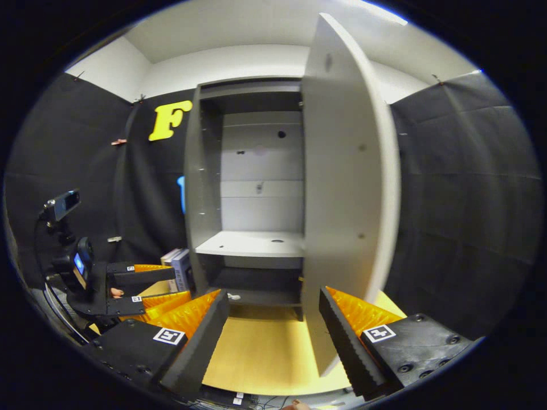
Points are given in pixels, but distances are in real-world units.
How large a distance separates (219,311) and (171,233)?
89.6cm

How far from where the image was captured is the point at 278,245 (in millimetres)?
556

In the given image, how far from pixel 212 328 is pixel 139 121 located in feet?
4.393

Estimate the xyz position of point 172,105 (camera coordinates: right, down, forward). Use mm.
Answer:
(-632, -723, 861)

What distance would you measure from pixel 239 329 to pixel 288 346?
7.21 inches

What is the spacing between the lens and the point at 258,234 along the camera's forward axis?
0.677 meters

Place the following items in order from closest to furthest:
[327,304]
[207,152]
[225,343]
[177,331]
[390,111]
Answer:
1. [177,331]
2. [327,304]
3. [225,343]
4. [207,152]
5. [390,111]

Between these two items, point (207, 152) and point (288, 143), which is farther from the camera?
point (288, 143)

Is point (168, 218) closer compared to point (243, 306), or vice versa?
point (243, 306)

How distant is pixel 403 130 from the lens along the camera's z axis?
0.938m

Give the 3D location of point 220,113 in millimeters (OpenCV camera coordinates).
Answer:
(-227, -455, 677)

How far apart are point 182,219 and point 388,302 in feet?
3.473

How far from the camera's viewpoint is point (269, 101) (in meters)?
0.589

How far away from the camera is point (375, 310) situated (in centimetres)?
8.6

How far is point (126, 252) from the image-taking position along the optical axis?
31.15 inches

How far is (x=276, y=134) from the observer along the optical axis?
0.728m

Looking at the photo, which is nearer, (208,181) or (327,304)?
(327,304)

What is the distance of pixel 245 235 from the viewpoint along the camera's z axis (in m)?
0.670

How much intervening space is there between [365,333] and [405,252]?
46.26 inches

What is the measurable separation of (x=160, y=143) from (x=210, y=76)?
648 millimetres

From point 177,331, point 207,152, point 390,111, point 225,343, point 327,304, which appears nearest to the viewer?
point 177,331

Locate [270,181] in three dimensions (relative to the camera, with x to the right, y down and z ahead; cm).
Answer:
(-1.3, -10.9, 73.7)

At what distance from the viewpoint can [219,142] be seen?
2.312 ft
